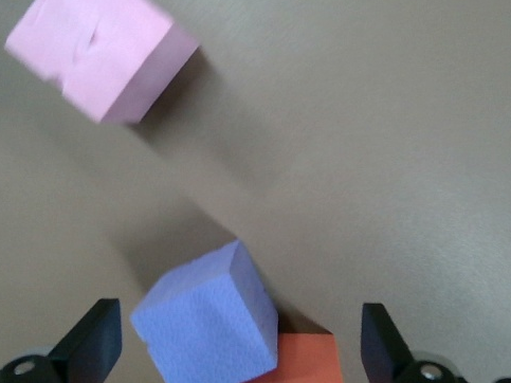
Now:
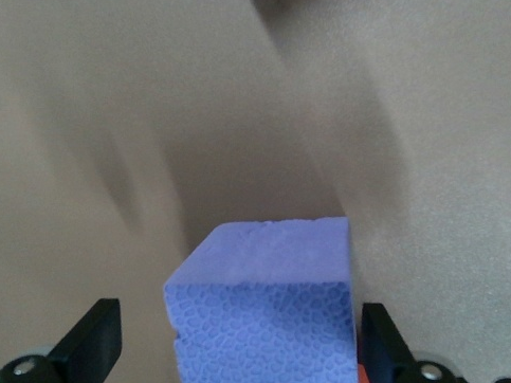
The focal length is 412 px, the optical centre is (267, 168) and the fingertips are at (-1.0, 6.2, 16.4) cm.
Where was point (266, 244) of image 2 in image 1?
[189, 273]
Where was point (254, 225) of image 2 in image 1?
[183, 266]
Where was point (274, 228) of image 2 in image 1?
[195, 262]
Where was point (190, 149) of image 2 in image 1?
[126, 230]
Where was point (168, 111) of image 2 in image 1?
[103, 211]
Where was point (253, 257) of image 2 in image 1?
[181, 282]
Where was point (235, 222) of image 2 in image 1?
[172, 269]
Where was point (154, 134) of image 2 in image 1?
[99, 228]
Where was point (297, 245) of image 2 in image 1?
[207, 267]
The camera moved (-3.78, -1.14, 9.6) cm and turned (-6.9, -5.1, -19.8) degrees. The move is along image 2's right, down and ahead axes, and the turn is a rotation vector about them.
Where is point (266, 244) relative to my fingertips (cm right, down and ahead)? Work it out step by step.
In image 1: (189, 273)
Lens distortion: small
Without the rotation = (189, 273) rotated by (6.9, 5.1, 19.8) degrees = (205, 196)
Shift in x = 205 - 266 = -61 px
Pixels from centre = 205 - 267 = -62 px
Depth = (focal length * move right - pixels from centre * move ahead) / shift = (412 * (-3.78) - (-62) * 9.6) / (-61) = (-1557.36 - (-595.2)) / (-61) = -962.16 / (-61) = 15.8 cm
Right of the camera = (x - centre x) * depth / focal length = (266 - 267) * 15.8 / 412 = 0.0 cm
Down from the camera = (y - centre y) * depth / focal length = (244 - 168) * 15.8 / 412 = 2.9 cm
From the fingertips = (right, down, depth) - fingertips = (0.0, 2.9, 15.8) - (-1.0, 6.2, 16.4) = (1.0, -3.3, -0.6) cm
Between the fingers? no
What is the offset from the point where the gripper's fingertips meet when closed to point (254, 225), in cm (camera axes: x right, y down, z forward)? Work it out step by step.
In image 1: (183, 266)
Lens distortion: small
Without the rotation = (183, 266) rotated by (6.9, 5.1, 19.8) degrees = (202, 188)
Shift in x = 202 - 254 = -52 px
Pixels from centre = 202 - 267 = -65 px
Depth = (focal length * move right - pixels from centre * move ahead) / shift = (412 * (-3.78) - (-65) * 9.6) / (-52) = (-1557.36 - (-624)) / (-52) = -933.36 / (-52) = 17.9 cm
Right of the camera = (x - centre x) * depth / focal length = (254 - 267) * 17.9 / 412 = -0.6 cm
Down from the camera = (y - centre y) * depth / focal length = (225 - 168) * 17.9 / 412 = 2.5 cm
From the fingertips = (right, down, depth) - fingertips = (-0.6, 2.5, 17.9) - (-1.0, 6.2, 16.4) = (0.4, -3.7, 1.5) cm
Between the fingers? no
